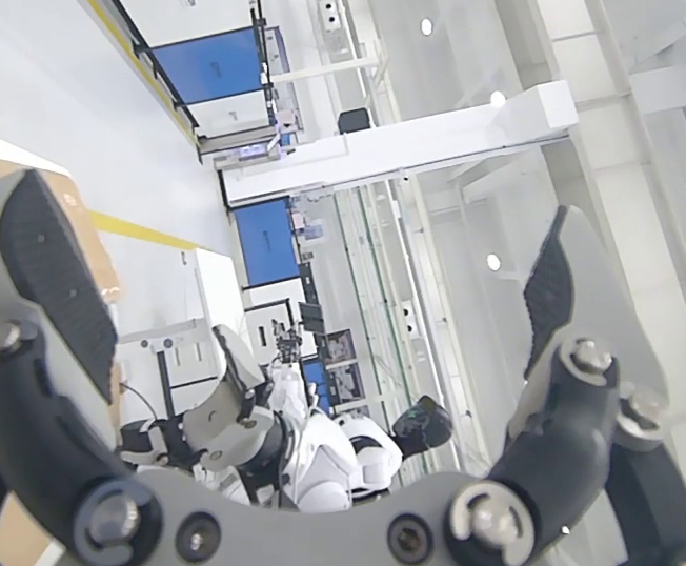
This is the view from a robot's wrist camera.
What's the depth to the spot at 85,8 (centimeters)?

Approximately 269 centimeters.

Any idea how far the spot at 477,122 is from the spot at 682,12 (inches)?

Approximately 85 inches.

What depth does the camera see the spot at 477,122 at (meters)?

Approximately 5.66 meters.

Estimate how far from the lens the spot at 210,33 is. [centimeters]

Approximately 372 centimeters.

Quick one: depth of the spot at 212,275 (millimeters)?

Approximately 1962 millimeters.

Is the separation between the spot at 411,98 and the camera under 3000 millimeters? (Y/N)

N.

